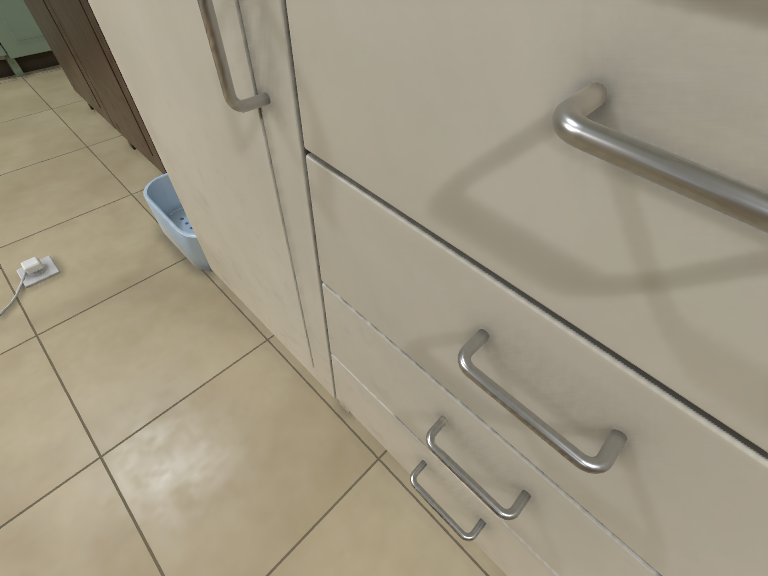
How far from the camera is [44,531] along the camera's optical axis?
0.688 meters

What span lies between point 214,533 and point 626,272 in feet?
2.660

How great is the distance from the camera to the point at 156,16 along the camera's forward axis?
406mm

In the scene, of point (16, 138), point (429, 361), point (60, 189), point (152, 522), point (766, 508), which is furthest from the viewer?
point (16, 138)

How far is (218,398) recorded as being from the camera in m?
0.859

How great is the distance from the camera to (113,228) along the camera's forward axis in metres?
1.189

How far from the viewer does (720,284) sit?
162 millimetres

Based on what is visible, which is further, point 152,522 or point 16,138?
point 16,138

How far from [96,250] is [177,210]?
0.254 m

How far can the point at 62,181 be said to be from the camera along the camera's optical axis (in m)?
1.324

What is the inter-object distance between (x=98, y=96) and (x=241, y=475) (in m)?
1.365

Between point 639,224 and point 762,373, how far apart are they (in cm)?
8.5

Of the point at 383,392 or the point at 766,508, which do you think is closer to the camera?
the point at 766,508

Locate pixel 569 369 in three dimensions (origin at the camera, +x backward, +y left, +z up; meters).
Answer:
(-0.254, -0.124, -0.055)

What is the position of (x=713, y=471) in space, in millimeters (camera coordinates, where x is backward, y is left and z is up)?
(-216, -187, -104)

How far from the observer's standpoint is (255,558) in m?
0.677

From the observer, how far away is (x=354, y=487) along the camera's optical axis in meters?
0.756

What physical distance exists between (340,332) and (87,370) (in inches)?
28.87

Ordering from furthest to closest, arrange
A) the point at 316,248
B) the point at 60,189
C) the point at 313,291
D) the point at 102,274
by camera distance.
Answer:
the point at 60,189, the point at 102,274, the point at 313,291, the point at 316,248

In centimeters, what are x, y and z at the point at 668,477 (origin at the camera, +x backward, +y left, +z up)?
(-24.2, -18.2, -12.1)

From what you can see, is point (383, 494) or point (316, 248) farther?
point (383, 494)

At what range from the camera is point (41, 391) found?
0.851 metres

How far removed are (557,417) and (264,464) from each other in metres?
0.668
